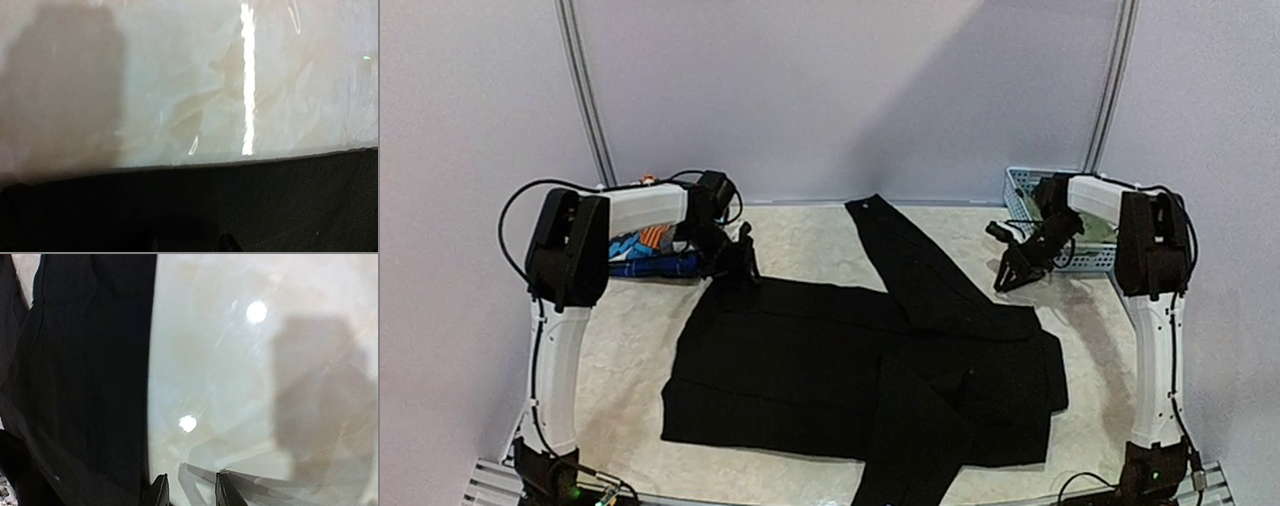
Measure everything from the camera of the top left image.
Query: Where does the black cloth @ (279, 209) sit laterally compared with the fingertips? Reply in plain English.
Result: The sideways correction needed to align the end effector with the black cloth @ (279, 209) is 0.053 meters to the right.
